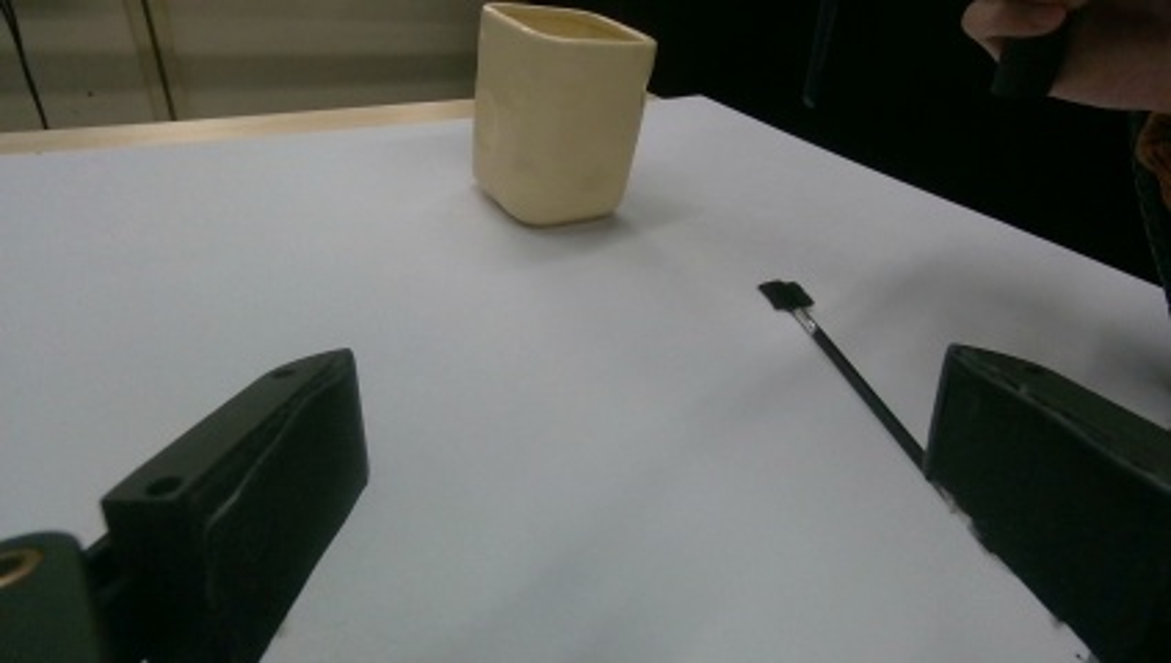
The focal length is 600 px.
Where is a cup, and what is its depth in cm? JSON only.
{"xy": [559, 111], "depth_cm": 32.1}
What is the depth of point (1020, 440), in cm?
6.9
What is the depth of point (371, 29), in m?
1.450
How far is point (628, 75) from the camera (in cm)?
33.1
